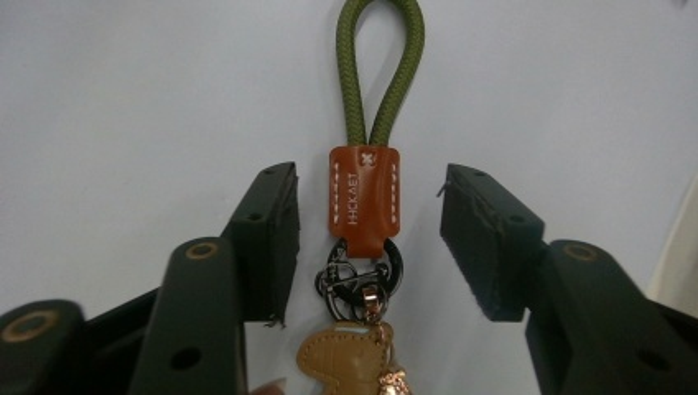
distance camera to the tan leather charm at <346, 356>: 12.7 cm
the spot at pixel <550, 109> depth estimate: 15.3 cm
the spot at pixel <394, 38> depth from viewpoint: 14.2 cm
the spot at pixel <400, 227> depth estimate: 14.0 cm
the spot at pixel <344, 341> depth: 12.7 cm
depth of the spot at pixel <209, 229>: 12.8 cm
the spot at pixel <517, 157> camera distance: 15.0 cm
